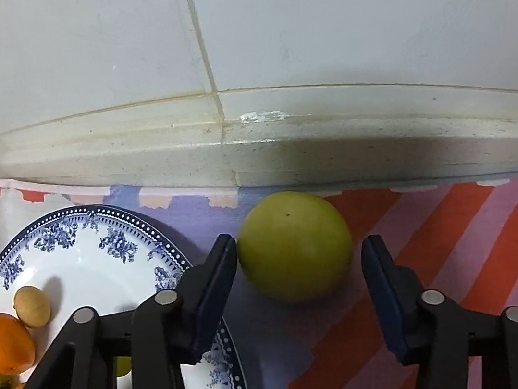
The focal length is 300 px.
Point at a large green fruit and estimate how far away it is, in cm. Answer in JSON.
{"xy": [295, 244], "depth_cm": 10.3}
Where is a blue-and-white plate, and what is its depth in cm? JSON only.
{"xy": [100, 257], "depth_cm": 13.4}
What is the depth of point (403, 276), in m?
0.087
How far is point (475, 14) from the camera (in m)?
0.094
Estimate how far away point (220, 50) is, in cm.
11.3
